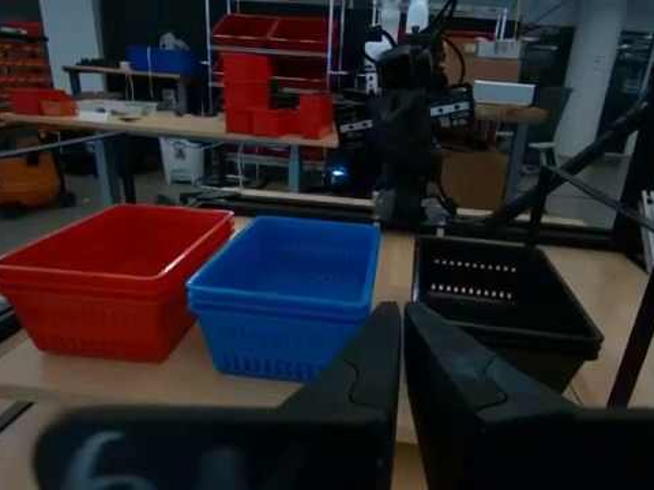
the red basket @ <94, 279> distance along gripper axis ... 15cm
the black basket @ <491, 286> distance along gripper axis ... 27cm
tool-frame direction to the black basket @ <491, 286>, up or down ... down
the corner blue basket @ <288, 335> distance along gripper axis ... 14cm
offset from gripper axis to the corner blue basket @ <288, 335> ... left: 6cm and down: 9cm
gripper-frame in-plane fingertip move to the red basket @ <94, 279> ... left: 18cm and down: 5cm
